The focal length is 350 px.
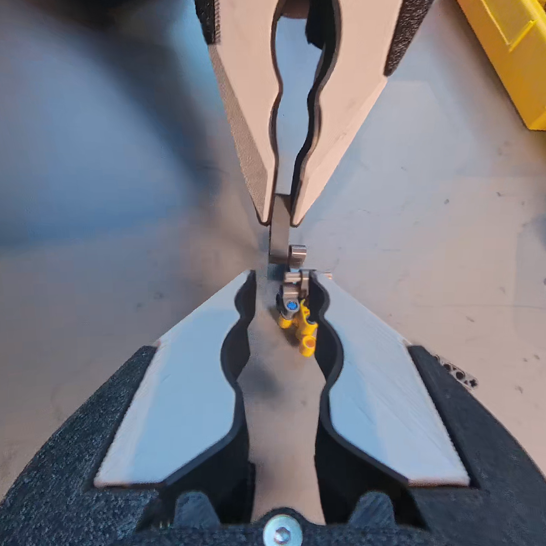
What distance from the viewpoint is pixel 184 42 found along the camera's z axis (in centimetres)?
25.0

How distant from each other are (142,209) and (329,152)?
10.2cm

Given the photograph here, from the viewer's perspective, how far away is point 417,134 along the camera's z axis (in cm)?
26.7

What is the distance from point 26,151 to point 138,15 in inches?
5.01

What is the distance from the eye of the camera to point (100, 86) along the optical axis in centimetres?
21.8

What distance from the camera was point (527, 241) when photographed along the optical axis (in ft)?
0.803

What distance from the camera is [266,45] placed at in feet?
0.417

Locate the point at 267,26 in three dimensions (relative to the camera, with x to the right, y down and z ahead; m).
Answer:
(-0.001, -0.080, 0.125)

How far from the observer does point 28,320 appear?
0.500ft

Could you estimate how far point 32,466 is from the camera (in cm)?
6.4

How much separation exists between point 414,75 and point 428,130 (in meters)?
0.059

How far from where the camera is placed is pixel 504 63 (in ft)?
1.031

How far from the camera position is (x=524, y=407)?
0.185 meters

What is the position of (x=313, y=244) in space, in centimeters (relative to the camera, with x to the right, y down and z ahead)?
(2.4, -1.4, 20.3)

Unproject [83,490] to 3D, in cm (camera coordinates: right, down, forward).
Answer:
(-3.3, 3.8, 5.9)
